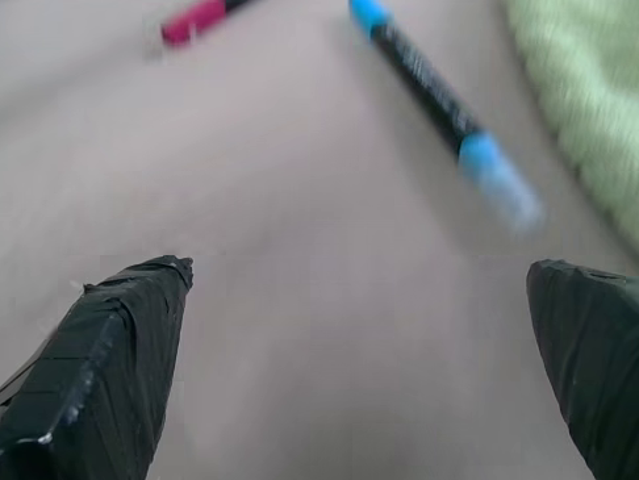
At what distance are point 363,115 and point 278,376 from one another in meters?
0.095

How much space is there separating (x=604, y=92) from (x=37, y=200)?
18.5 centimetres

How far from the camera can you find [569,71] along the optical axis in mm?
171

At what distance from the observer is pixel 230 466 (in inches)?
4.16

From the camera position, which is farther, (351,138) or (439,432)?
(351,138)

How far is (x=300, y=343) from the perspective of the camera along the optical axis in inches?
4.82

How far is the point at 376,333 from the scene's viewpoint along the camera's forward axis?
0.123 meters

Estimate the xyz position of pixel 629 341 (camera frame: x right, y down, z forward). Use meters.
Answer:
(0.041, 0.013, 0.069)

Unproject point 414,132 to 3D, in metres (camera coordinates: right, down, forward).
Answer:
(0.031, -0.035, 0.166)

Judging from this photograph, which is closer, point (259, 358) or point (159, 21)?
point (259, 358)

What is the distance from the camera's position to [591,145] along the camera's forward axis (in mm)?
149

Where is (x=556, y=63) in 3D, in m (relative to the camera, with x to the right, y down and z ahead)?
(0.080, -0.060, 0.174)

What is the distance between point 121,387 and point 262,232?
0.083 metres

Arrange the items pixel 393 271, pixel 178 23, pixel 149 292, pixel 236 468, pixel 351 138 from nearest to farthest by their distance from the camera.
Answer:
pixel 149 292 → pixel 236 468 → pixel 393 271 → pixel 351 138 → pixel 178 23

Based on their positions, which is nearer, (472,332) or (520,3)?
(472,332)

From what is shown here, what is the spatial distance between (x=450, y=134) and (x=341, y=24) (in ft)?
0.273

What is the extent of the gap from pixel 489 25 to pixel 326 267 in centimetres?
12.5

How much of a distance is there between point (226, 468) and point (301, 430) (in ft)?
0.056

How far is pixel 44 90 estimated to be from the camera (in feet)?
0.673

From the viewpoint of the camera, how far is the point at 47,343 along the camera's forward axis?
64mm

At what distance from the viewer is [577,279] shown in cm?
8.5

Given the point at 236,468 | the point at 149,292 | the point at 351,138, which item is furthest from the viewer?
the point at 351,138

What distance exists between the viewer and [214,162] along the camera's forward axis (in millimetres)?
167
